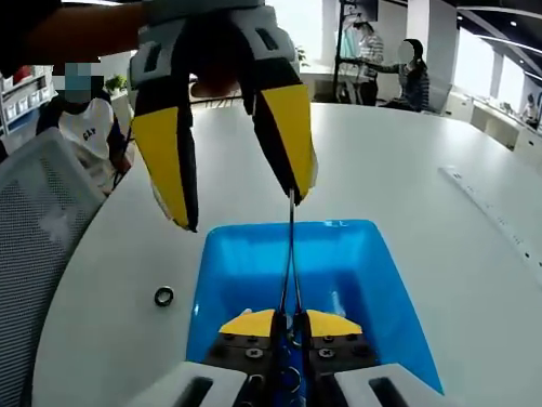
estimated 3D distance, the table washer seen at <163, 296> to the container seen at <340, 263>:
15.2 cm
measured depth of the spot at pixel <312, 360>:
6.3 cm
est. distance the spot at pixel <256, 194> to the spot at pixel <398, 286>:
20.3 cm
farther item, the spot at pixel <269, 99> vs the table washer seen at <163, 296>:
the table washer seen at <163, 296>
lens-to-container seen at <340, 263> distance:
17.6 cm
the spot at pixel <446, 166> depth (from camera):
34.4 cm
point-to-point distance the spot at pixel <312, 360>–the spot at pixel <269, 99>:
9.9 cm
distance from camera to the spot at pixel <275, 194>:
28.2 cm
